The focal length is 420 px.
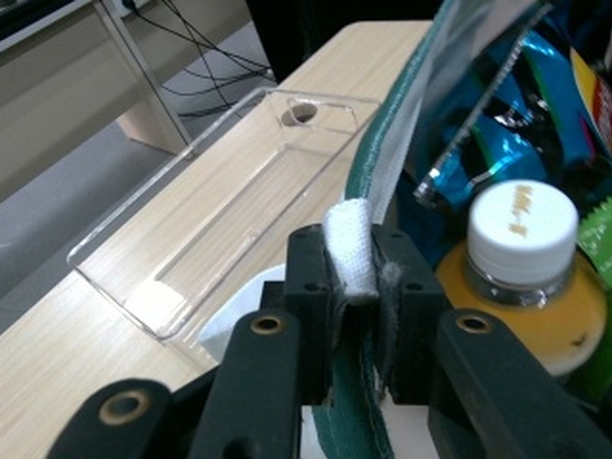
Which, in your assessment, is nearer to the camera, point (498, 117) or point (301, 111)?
point (498, 117)

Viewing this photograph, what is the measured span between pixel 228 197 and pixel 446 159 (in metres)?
0.335

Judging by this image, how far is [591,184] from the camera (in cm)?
14.6

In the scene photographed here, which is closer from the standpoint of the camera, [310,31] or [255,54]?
[310,31]

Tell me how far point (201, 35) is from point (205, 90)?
1.949 ft

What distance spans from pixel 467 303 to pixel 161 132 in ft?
6.035

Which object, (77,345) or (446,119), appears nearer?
(446,119)

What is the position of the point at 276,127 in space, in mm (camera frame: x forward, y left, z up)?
(527, 37, 130)

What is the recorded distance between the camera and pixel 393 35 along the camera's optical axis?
2.006 feet

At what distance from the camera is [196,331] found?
13.51 inches

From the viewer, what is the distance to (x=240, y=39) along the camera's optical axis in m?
1.939

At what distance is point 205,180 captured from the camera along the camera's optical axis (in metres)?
0.493

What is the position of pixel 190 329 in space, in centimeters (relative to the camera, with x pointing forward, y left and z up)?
(34.7, 9.6, -8.4)

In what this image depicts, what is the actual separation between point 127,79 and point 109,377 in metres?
1.440

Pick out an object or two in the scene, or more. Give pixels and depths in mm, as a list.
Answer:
- white cap (521, 222): 123 mm

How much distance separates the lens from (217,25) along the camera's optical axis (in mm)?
1650

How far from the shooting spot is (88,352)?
363 mm

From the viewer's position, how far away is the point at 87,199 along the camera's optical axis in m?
1.824
